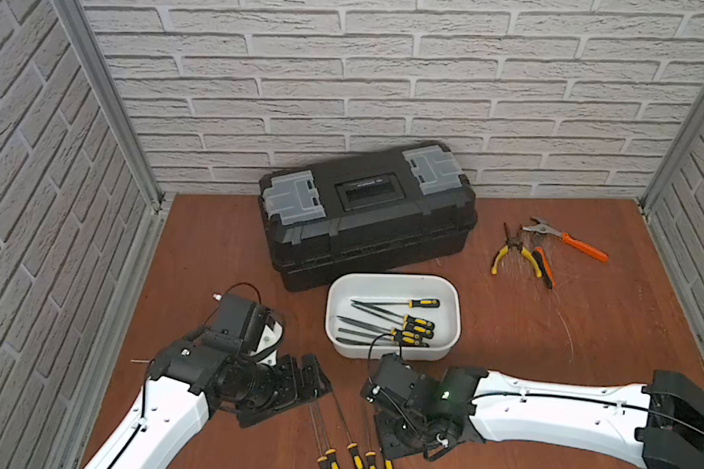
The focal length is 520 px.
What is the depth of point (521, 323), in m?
1.021
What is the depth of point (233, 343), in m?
0.617
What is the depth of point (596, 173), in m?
1.215
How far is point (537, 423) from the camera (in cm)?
52.3
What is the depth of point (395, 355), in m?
0.772
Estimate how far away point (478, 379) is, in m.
0.592
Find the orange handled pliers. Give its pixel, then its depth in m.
(538, 228), 1.168 m
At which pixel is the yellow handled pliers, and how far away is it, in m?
(515, 242), 1.147 m
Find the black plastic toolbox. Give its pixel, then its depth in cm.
(372, 212), 97.0 cm
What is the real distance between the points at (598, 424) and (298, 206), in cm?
64.8
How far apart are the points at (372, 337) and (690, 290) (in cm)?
70.3
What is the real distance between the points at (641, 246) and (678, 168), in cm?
19.3
